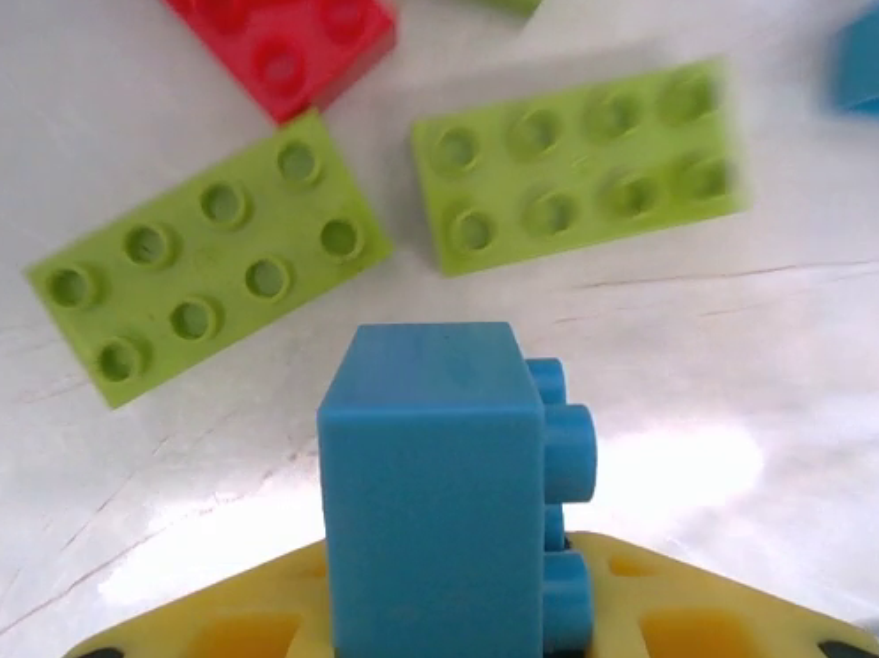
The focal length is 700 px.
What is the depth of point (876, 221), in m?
0.164
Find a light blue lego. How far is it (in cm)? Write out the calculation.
Location: (453, 436)
Edge pixels: (326, 527), (547, 527)
Size in the image = 547 − 326 = 221 px
Physical size ≈ 1.9 cm
Distance = focal length × physical size ÷ size in the image = 700 × 1.9 ÷ 221 = 6.0 cm
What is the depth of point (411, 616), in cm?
6.2
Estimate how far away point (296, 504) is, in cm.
15.8
